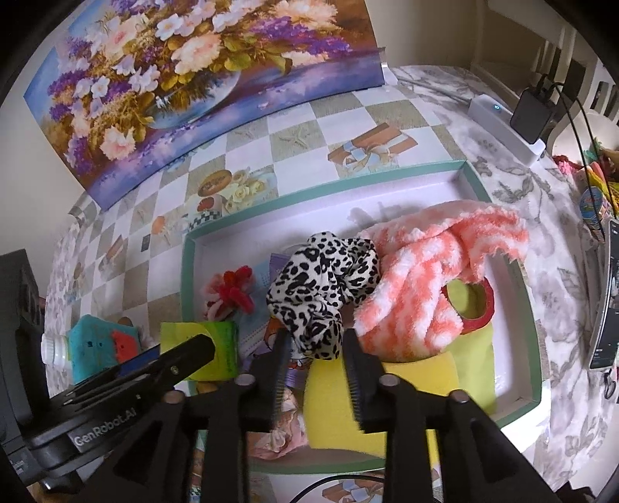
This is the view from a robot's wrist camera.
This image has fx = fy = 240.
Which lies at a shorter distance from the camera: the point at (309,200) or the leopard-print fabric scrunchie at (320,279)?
the leopard-print fabric scrunchie at (320,279)
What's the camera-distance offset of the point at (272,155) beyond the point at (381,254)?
around 106 millimeters
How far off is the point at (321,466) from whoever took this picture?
around 143 millimeters
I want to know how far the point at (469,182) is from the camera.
around 181 millimeters
